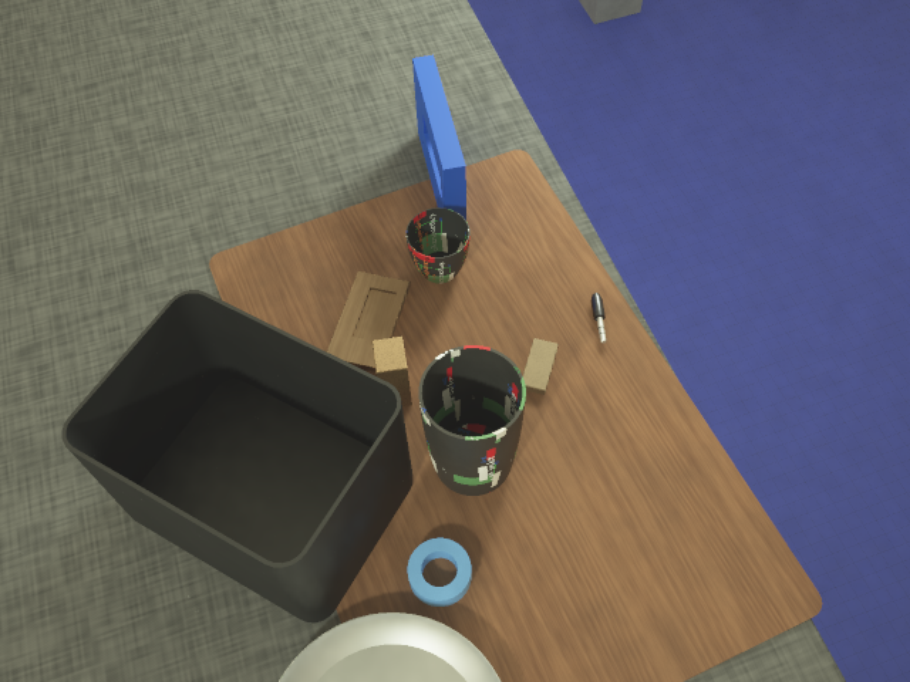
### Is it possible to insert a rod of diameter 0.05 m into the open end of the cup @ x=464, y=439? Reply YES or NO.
YES

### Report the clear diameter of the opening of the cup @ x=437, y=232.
0.06 m

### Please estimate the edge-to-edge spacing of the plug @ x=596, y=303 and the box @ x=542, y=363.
0.04 m

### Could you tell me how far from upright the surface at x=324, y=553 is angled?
0 degrees

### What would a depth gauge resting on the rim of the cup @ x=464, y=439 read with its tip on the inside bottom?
0.13 m

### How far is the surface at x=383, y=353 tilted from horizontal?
0 degrees

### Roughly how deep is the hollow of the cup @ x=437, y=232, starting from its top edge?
0.06 m

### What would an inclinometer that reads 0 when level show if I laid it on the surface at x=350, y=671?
0 degrees

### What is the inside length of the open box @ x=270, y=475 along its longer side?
0.22 m

